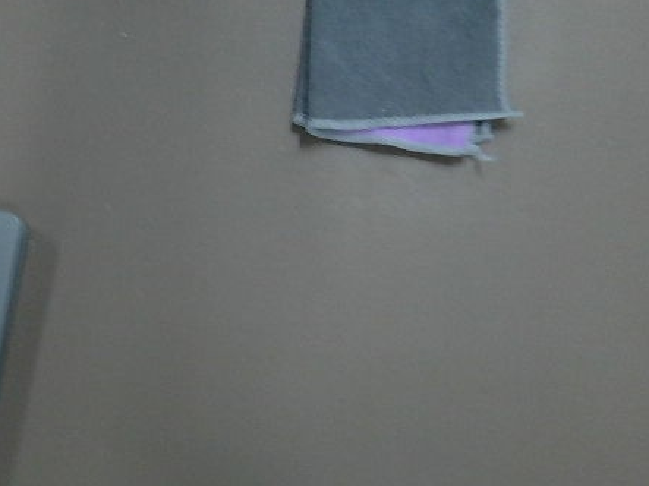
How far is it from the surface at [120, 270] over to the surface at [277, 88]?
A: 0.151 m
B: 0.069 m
A
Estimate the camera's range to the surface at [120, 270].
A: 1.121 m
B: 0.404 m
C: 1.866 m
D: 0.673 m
B
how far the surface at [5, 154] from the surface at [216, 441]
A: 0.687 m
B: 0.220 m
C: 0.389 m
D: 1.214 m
B
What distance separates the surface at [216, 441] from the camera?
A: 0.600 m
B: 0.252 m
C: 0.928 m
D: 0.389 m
D
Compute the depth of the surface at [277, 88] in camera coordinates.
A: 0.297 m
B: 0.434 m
B
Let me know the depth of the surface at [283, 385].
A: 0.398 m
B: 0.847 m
A
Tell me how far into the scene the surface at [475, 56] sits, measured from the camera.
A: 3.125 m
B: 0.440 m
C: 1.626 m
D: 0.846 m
B
